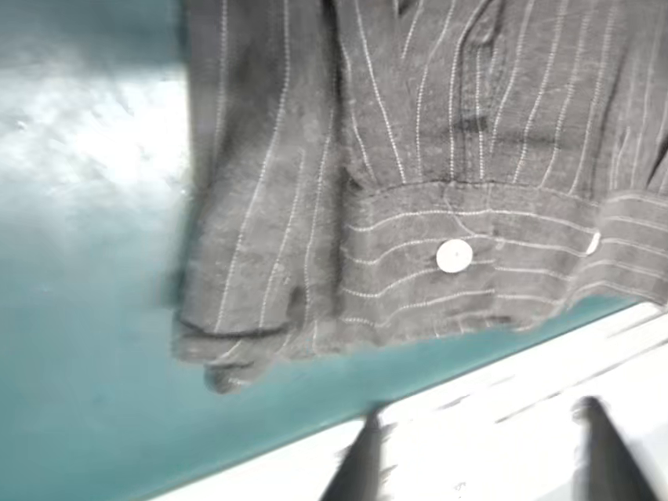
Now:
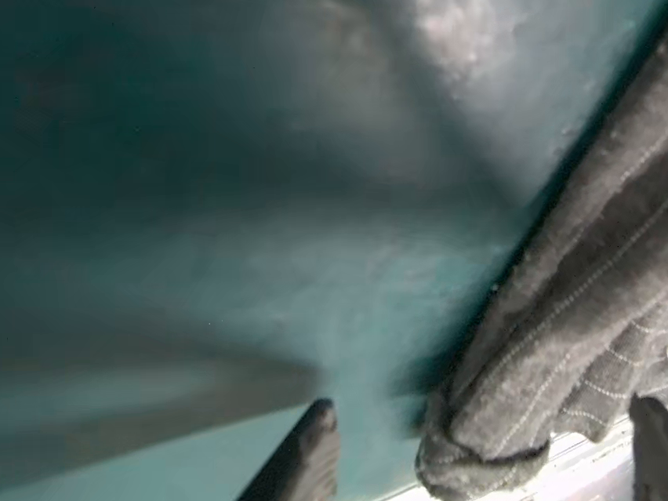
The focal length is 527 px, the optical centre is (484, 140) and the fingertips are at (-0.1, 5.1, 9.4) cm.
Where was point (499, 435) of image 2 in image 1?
[213, 311]
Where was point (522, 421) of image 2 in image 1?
[226, 297]
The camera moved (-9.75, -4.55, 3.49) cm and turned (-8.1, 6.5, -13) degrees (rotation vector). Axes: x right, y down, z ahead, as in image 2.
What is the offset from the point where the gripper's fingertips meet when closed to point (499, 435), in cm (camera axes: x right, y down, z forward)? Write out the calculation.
Match in image 1: (213, 311)
Lens distortion: small
With the camera's turn undone = (213, 311) rotated by (8.1, -6.5, 13) degrees = (116, 167)
Shift in x = 116 - 499 = -383 px
Pixels from centre = 116 - 484 = -368 px
Depth = (focal length · move right - pixels from centre · move ahead) / shift = (527 · (-9.75) - (-368) · 3.49) / (-383) = (-5138.25 - (-1284.32)) / (-383) = -3853.93 / (-383) = 10.1 cm
Right of the camera ≈ 0.3 cm
Down from the camera ≈ 5.3 cm
Offset = (right, down, depth) - fingertips = (0.3, 5.3, 10.1) - (-0.1, 5.1, 9.4) = (0.4, 0.2, 0.7) cm
Is that point where the fingertips would close? maybe
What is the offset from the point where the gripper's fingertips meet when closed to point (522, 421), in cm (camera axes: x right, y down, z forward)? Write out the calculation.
Match in image 1: (226, 297)
Lens distortion: small
With the camera's turn undone = (226, 297) rotated by (8.1, -6.5, 13) degrees = (133, 156)
Shift in x = 133 - 522 = -389 px
Pixels from centre = 133 - 484 = -351 px
Depth = (focal length · move right - pixels from centre · move ahead) / shift = (527 · (-9.75) - (-351) · 3.49) / (-389) = (-5138.25 - (-1224.99)) / (-389) = -3913.26 / (-389) = 10.1 cm
Right of the camera ≈ 0.7 cm
Down from the camera ≈ 5.0 cm
Offset = (right, down, depth) - fingertips = (0.7, 5.0, 10.1) - (-0.1, 5.1, 9.4) = (0.8, -0.1, 0.7) cm
Is that point where the fingertips would close? maybe
